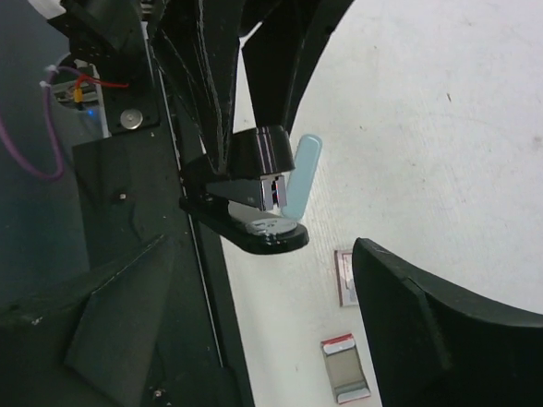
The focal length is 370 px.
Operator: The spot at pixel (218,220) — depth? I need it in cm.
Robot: 22.4cm
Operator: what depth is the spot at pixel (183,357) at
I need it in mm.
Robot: 429mm
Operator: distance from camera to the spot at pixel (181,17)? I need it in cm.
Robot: 16.6cm
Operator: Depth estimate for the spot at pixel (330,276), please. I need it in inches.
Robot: 17.6in
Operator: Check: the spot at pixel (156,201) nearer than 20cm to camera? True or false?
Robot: false
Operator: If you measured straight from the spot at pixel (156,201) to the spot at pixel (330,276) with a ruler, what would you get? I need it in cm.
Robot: 24.0cm
